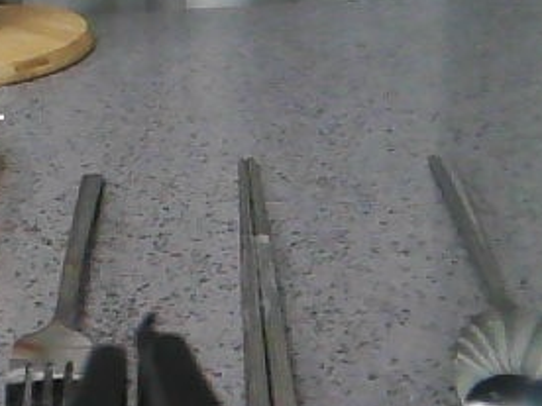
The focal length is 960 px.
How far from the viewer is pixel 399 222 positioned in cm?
37.0

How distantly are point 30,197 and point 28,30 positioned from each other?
0.206 m

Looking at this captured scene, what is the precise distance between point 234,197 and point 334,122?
0.296 ft

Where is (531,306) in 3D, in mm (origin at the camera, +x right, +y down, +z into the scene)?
(79, 32, 321)

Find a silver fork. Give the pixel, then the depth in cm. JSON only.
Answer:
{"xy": [59, 318], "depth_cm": 30.4}

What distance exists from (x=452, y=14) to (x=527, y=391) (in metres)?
0.393

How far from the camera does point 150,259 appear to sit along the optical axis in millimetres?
343

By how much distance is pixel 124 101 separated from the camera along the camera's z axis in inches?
19.33

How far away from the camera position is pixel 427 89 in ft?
1.642

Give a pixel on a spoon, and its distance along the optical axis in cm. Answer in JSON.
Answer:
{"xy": [511, 340], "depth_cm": 28.8}

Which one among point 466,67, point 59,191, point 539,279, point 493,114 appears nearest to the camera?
point 539,279

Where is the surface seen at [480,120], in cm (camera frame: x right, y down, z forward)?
(9.4, -3.8, 46.1)

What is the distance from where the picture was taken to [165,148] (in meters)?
0.434

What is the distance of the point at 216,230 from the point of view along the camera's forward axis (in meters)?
0.364

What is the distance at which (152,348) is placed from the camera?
11.2 centimetres

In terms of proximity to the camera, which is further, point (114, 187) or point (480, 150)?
point (480, 150)

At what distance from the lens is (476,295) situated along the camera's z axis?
32.6 cm

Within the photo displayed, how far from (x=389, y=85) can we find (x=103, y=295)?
9.21 inches

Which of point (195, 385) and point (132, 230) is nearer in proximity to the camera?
point (195, 385)
